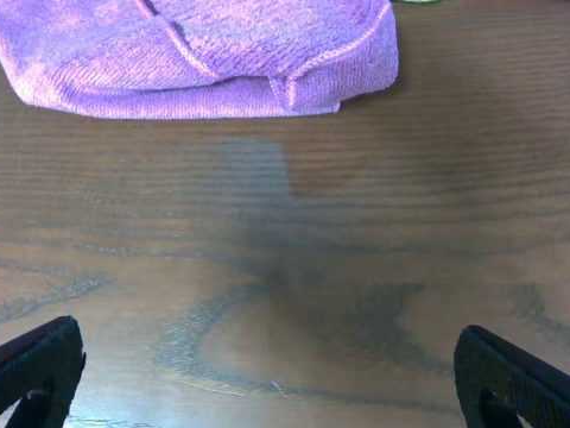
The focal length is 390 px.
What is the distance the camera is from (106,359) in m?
0.178

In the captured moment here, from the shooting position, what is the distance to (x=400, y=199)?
0.675ft

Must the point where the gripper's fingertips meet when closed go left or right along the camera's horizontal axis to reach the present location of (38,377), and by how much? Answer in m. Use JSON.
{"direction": "left", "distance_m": 0.046}

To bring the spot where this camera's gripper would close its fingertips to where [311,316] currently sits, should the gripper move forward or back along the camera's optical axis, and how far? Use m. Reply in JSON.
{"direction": "forward", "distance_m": 0.092}

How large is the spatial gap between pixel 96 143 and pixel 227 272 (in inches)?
4.12

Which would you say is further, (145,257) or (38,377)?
(145,257)

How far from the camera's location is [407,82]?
0.227 meters

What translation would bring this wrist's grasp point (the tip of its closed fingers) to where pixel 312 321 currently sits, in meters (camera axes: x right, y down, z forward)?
(0.018, 0.017, 0.092)

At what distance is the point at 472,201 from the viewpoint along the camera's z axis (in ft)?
0.677

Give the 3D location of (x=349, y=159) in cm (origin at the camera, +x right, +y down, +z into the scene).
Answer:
(3.5, -2.9, 21.1)

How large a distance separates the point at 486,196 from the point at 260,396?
153 millimetres

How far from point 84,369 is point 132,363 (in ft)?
0.074

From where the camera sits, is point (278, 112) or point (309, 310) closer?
point (309, 310)

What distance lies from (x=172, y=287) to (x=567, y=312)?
0.192m

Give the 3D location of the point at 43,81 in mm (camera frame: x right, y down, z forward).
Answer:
(-127, -69, 194)

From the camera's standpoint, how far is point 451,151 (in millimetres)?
215

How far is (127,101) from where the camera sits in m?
0.202

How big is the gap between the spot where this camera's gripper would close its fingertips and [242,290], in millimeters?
96

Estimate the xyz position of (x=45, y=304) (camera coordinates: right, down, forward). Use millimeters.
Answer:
(-119, 45, 184)

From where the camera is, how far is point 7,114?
214mm

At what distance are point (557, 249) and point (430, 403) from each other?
10.2cm

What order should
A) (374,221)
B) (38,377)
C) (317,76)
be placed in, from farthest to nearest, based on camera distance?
(374,221), (317,76), (38,377)

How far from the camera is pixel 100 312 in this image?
0.605 feet

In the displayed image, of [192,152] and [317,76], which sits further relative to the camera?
[192,152]

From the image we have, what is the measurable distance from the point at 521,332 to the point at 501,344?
0.415ft

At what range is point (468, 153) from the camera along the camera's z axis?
215 millimetres

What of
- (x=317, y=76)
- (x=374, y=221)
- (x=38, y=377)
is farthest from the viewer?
(x=374, y=221)
